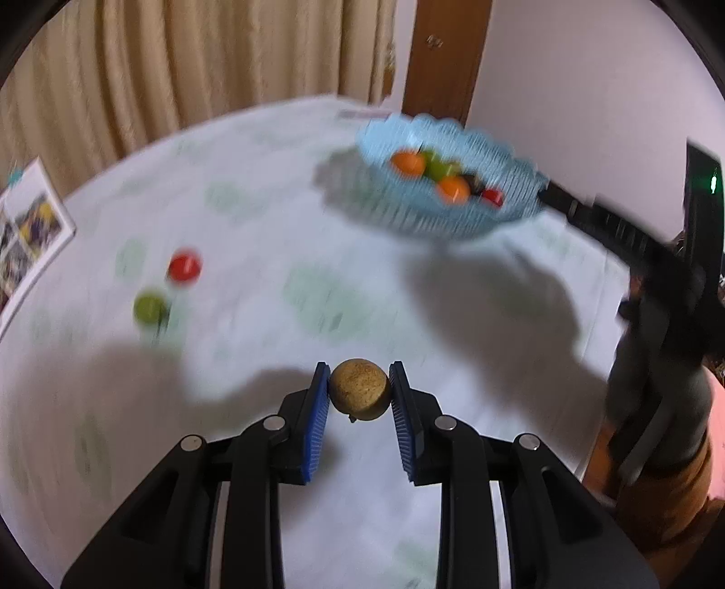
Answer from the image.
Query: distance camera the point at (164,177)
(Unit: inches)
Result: roughly 11.6 inches
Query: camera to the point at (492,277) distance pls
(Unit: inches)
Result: roughly 8.7 inches
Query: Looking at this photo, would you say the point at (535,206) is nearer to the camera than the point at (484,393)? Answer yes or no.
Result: no
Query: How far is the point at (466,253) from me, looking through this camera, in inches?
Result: roughly 9.3 inches
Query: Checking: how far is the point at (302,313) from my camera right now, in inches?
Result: roughly 7.4 inches
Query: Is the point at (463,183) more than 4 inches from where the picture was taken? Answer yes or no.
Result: yes
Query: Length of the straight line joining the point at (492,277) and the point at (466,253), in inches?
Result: roughly 1.3 inches
